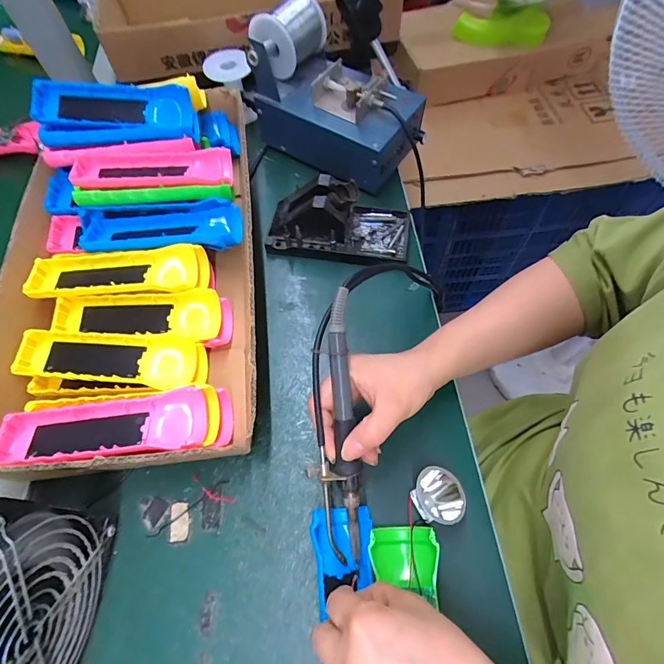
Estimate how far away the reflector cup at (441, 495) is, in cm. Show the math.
Opposite edges: (438, 466), (438, 524)
Actual size ≈ 4.7 cm
Size in pixels = 524 − 466 = 58 px
Focal length ≈ 400 px
Depth = focal length × actual size / size in pixels = 400 × 4.7 / 58 = 32.4 cm
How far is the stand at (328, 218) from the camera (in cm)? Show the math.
Opposite edges: (275, 210), (410, 227)
Actual size ≈ 14.9 cm
Size in pixels = √((410 − 275)² + (227 − 210)²) = 136 px
Depth = focal length × actual size / size in pixels = 400 × 14.9 / 136 = 43.8 cm
